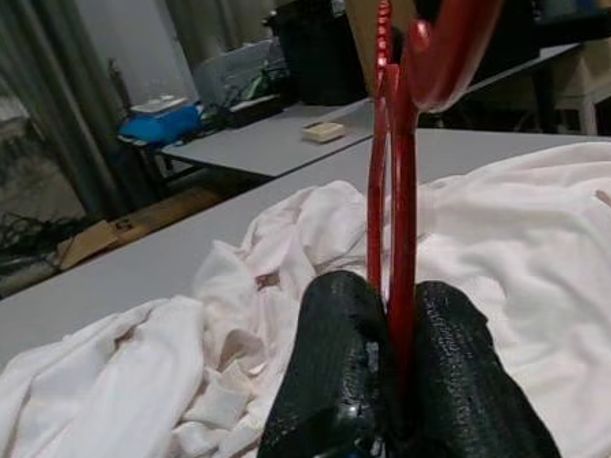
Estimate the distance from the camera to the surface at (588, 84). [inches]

40.8 inches

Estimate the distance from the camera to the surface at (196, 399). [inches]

11.7 inches

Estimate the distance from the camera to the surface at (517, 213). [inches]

14.0 inches

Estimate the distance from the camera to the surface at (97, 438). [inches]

11.3 inches

